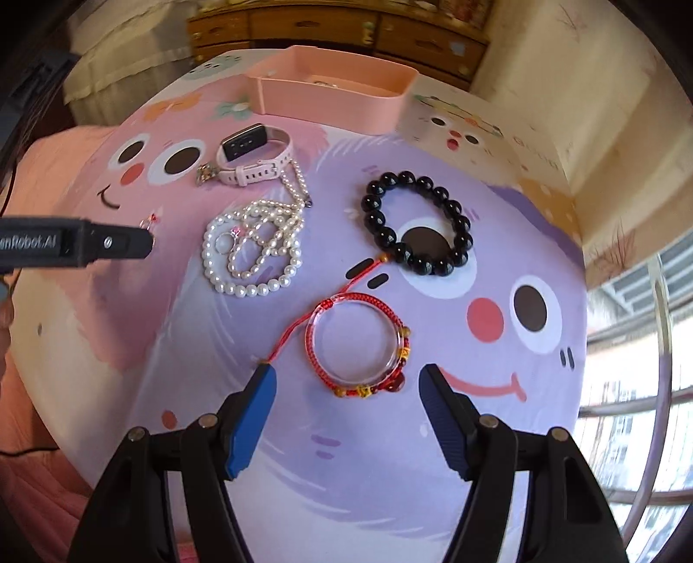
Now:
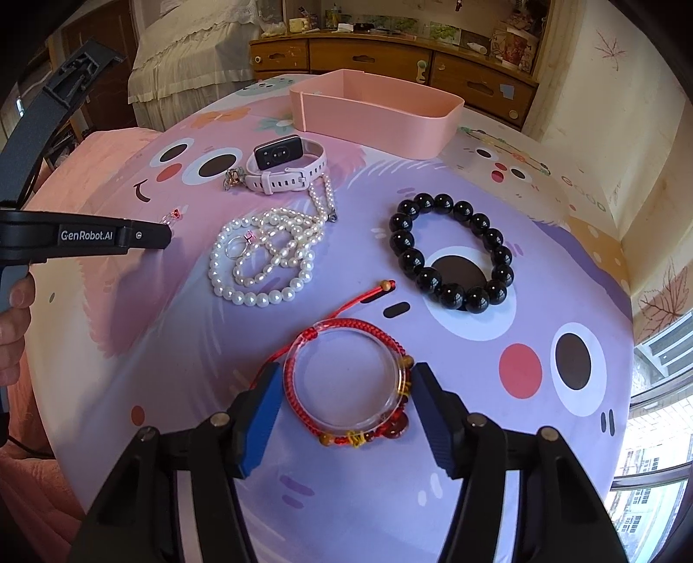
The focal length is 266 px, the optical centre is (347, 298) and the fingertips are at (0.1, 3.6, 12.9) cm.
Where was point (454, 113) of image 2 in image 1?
[410, 88]
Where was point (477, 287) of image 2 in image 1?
[442, 255]
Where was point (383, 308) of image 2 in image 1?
[366, 281]
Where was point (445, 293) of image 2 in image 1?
[416, 263]
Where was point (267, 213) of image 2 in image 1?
[248, 207]
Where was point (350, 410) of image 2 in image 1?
[358, 369]
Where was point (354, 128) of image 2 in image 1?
[314, 109]
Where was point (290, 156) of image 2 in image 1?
[255, 144]
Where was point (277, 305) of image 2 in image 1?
[276, 292]
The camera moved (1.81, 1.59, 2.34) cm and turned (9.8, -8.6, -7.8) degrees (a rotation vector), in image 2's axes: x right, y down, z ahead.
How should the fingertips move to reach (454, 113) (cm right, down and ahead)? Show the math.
Match in image 1: (410, 88)
Lens distortion: too large to triangulate
Depth by eye ≈ 20.5 cm
Right of the camera ≈ 10.9 cm
Down from the camera ≈ -18.8 cm
From the fingertips = (right, down, depth) - fingertips = (10.9, -18.8, 20.5) - (0.1, 3.6, 12.9) = (10.8, -22.4, 7.6) cm
Between the fingers? no
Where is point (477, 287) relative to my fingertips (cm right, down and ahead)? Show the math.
Match in image 1: (442, 255)
Lens distortion: small
With the camera's turn undone = (442, 255) rotated by (-9.8, 8.6, 7.8) degrees = (491, 316)
Parallax in y = 316 - 287 = 29 px
Pixels from centre = 316 - 298 = 18 px
Depth = (focal length × move down - pixels from centre × move ahead) / parallax = (266 × 1.59 - 18 × 2.34) / 29 = (422.94 - 42.12) / 29 = 380.82 / 29 = 13.1 cm
Right of the camera ≈ 7.0 cm
Down from the camera ≈ -0.6 cm
From the fingertips = (right, down, depth) - fingertips = (7.0, -0.6, 13.1) - (0.1, 3.6, 12.9) = (6.9, -4.2, 0.2) cm
Between the fingers? no
